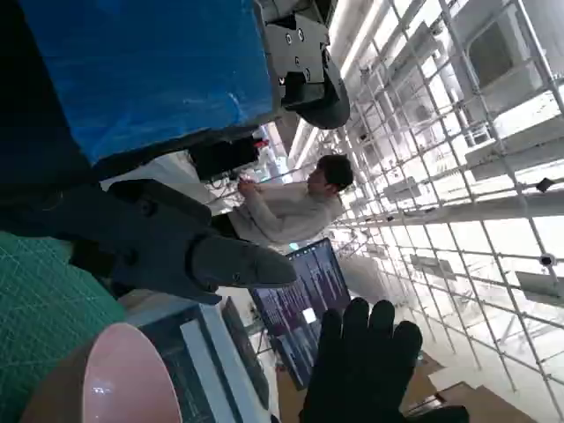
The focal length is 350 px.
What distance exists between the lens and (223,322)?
1085mm

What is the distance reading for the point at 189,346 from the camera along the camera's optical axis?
42.66 inches

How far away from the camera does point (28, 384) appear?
335mm

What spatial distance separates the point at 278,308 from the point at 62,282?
84.9 centimetres

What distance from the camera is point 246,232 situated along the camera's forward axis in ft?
5.877

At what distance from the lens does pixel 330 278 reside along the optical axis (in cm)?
123.6

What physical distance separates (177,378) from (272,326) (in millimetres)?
386

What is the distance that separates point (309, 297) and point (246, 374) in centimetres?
32.9

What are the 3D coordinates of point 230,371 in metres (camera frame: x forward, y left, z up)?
(1.068, 0.156, -0.489)

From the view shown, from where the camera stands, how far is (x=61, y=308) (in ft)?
1.395

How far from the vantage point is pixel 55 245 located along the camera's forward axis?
0.461 metres

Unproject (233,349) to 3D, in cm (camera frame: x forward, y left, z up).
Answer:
(108.6, 15.0, -42.8)

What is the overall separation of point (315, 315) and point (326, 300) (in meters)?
0.067

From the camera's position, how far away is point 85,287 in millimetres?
498

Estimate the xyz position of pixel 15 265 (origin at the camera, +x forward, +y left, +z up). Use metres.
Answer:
(0.375, 0.291, -0.057)

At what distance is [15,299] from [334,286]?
101.4 centimetres

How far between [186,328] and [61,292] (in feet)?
2.334

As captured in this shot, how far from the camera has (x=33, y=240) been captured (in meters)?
0.420
